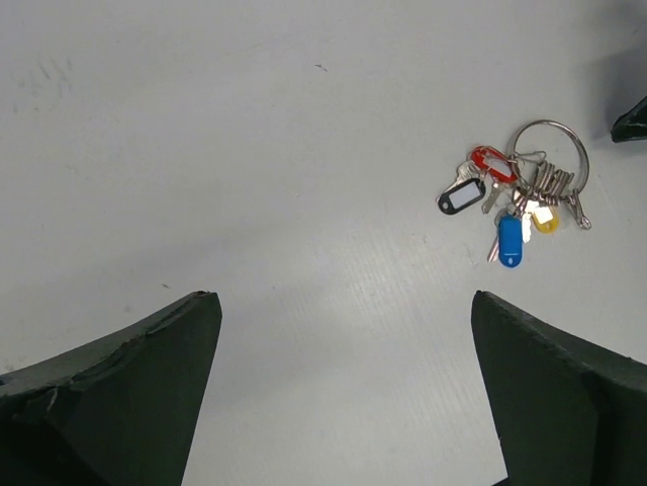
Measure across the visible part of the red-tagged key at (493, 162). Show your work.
Physical size ≈ 4.6 cm
Edges: (474, 150), (516, 176)
Size in pixels = √((516 − 474)² + (176 − 150)²) = 49 px
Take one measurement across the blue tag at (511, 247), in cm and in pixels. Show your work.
Physical size ≈ 4.7 cm
Edges: (511, 216), (511, 267)
Size in pixels = 267 − 216 = 51 px
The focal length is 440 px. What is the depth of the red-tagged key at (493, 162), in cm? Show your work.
Distance = focal length × physical size / size in pixels = 440 × 4.6 / 49 = 41.3 cm
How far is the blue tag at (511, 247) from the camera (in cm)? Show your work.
Distance = focal length × physical size / size in pixels = 440 × 4.7 / 51 = 40.5 cm
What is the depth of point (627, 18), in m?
0.431
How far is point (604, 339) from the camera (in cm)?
40.3
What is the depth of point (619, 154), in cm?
41.9
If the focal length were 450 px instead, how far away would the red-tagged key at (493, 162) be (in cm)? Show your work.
Distance = focal length × physical size / size in pixels = 450 × 4.6 / 49 = 42.2 cm
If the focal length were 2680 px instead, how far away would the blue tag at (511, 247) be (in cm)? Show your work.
Distance = focal length × physical size / size in pixels = 2680 × 4.7 / 51 = 247.0 cm
